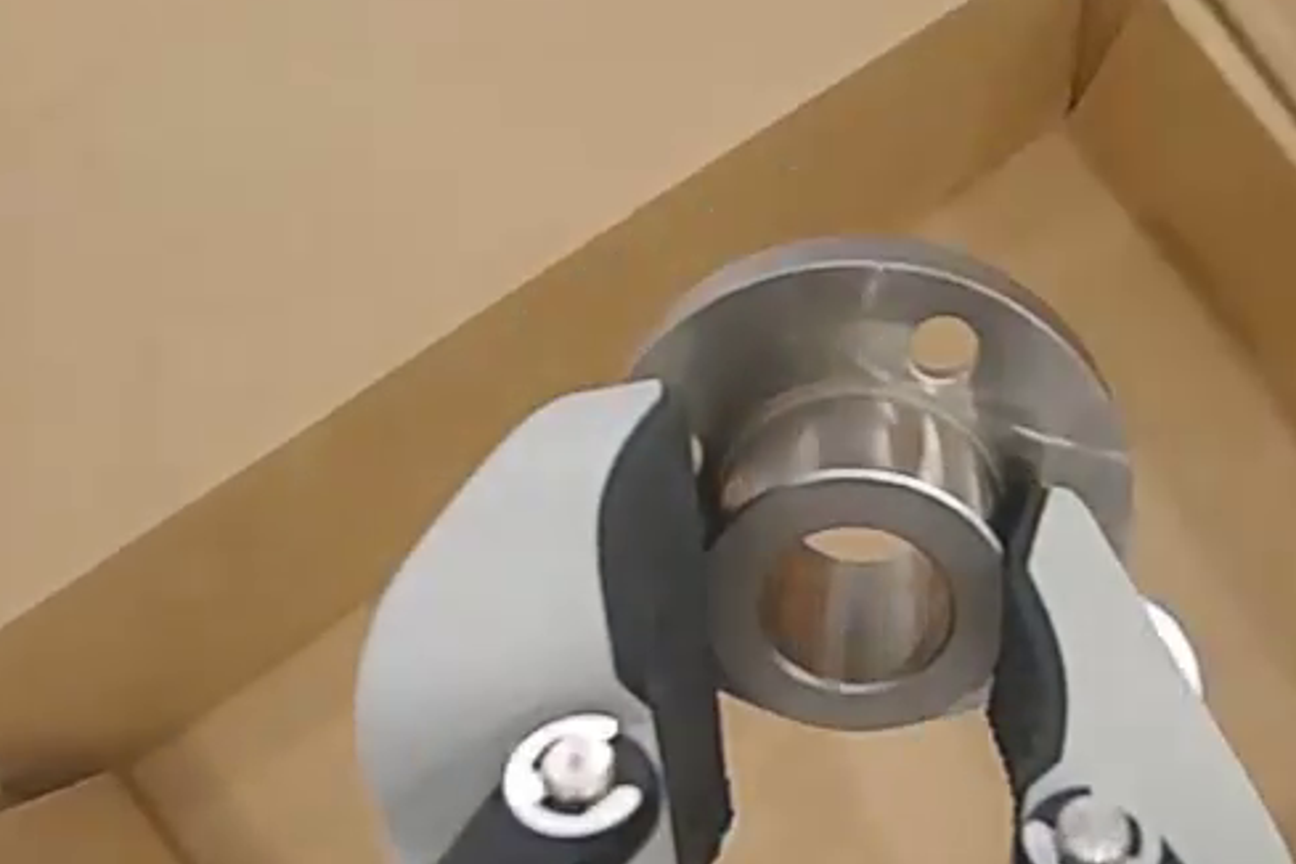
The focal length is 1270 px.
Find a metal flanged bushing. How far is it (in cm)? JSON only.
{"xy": [875, 396], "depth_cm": 11.9}
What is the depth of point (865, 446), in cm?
11.5
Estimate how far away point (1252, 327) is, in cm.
32.3
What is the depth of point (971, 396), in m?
0.120
